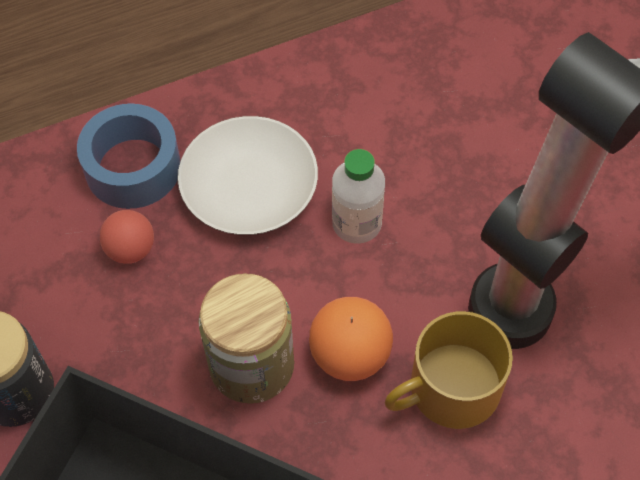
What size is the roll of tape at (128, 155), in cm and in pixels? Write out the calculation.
Real size ≈ 11.7 cm
Opposite edges: (116, 105), (141, 206)
Size in pixels = √((141 - 116)² + (206 - 105)²) = 104 px
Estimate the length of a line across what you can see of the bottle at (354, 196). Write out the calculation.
Real size ≈ 5.2 cm
Opposite edges: (332, 196), (383, 196)
Size in pixels = 383 - 332 = 51 px
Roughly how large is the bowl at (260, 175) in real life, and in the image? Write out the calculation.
Real size ≈ 15.1 cm
Opposite edges: (178, 175), (317, 175)
Size in pixels = 317 - 178 = 139 px
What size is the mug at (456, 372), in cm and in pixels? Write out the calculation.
Real size ≈ 11.5 cm
Opposite edges: (431, 420), (487, 318)
Size in pixels = √((487 - 431)² + (420 - 318)²) = 116 px
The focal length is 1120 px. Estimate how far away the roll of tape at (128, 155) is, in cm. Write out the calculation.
Depth = focal length · real size / size in pixels = 1120 · 11.7 / 104 = 126.0 cm
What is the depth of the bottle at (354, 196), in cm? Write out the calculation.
Depth = focal length · real size / size in pixels = 1120 · 5.2 / 51 = 114.2 cm
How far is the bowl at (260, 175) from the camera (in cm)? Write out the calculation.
Depth = focal length · real size / size in pixels = 1120 · 15.1 / 139 = 121.7 cm
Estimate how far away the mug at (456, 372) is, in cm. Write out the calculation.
Depth = focal length · real size / size in pixels = 1120 · 11.5 / 116 = 111.0 cm
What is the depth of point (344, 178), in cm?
113.4
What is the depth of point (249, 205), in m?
1.232
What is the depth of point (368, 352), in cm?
107.9
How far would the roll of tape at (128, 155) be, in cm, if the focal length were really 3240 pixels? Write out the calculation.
Depth = focal length · real size / size in pixels = 3240 · 11.7 / 104 = 364.5 cm
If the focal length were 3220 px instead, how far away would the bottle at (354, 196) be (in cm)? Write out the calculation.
Depth = focal length · real size / size in pixels = 3220 · 5.2 / 51 = 328.3 cm
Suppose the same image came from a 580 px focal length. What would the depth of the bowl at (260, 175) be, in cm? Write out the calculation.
Depth = focal length · real size / size in pixels = 580 · 15.1 / 139 = 63.0 cm
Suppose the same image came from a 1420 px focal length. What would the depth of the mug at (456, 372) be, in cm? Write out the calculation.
Depth = focal length · real size / size in pixels = 1420 · 11.5 / 116 = 140.8 cm
